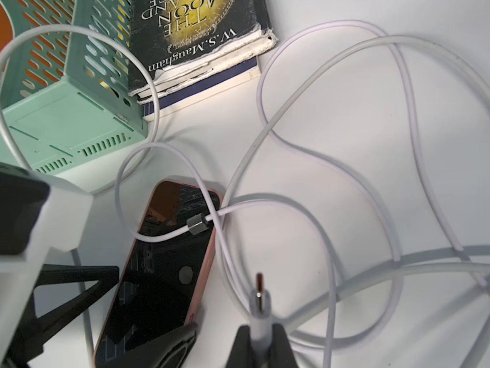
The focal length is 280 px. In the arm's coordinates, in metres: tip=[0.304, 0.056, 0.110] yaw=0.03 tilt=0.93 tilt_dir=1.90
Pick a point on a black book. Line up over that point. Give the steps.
Black book: pixel (201, 28)
Spot straight below the gripper: (311, 323)
Offset right in the picture ≈ -0.084 m
Offset up in the picture ≈ 0.240 m
Picture right, in the arm's axes = (cos(yaw), sin(yaw)) = (cos(0.03), sin(0.03)) = (1.000, 0.030)
Picture up, in the arm's axes = (-sin(yaw), cos(yaw)) = (-0.030, 1.000)
Move = offset right × picture right + offset up × picture up = -0.084 × (1.000, 0.030) + 0.240 × (-0.030, 1.000) = (-0.091, 0.237) m
Target = tip + move = (0.304, 0.056) + (-0.091, 0.237) = (0.213, 0.293) m
Length of the move = √((-0.091)² + 0.237²) = 0.254 m
Lined up before the move (within 0.02 m)? 0.254 ≥ 0.02, so no
